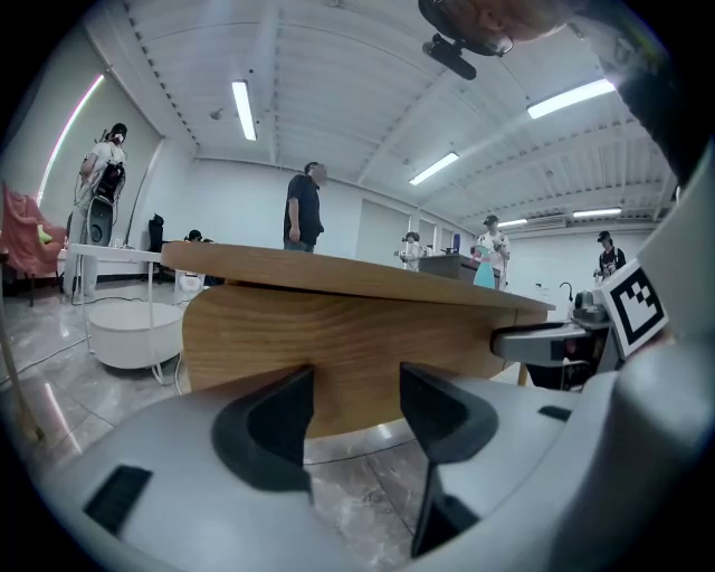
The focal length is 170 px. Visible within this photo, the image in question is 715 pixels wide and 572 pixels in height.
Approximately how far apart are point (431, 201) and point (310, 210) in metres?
3.559

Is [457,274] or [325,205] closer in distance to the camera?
[457,274]

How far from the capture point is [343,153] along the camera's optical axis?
2.679m

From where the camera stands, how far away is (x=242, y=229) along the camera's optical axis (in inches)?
111.17

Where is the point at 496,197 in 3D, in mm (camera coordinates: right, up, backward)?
(3232, 2118, -3003)

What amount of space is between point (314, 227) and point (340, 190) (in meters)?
2.631

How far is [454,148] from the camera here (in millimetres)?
2049

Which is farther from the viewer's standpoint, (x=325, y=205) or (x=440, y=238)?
(x=440, y=238)

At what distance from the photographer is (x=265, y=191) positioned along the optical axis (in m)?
2.902

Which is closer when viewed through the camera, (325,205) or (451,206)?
(325,205)

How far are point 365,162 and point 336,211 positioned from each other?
118.9 centimetres

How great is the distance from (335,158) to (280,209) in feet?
4.915

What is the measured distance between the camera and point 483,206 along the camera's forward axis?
3.557 meters

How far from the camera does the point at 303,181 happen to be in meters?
1.297

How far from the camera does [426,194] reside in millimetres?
3774

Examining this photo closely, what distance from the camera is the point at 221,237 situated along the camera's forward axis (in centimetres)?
267.0

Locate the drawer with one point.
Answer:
[336, 336]

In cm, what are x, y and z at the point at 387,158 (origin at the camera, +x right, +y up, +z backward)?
(54.2, 242.8, -267.7)
